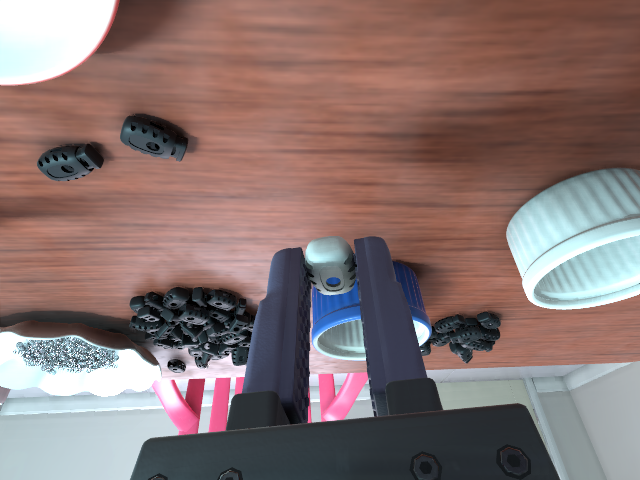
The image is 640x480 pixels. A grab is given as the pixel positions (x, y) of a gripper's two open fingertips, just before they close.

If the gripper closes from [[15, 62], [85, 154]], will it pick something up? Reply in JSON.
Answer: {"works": false, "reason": "finger_hits_object"}

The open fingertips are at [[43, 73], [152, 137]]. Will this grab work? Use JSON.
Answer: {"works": false, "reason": "misses"}

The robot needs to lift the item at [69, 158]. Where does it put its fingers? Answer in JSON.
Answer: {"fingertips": [[47, 126], [96, 185]]}

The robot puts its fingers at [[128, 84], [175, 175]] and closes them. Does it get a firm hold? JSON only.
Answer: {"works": true}

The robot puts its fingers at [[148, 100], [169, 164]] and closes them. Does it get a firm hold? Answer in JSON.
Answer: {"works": true}

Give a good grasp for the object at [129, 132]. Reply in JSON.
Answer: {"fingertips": [[152, 161], [161, 100]]}

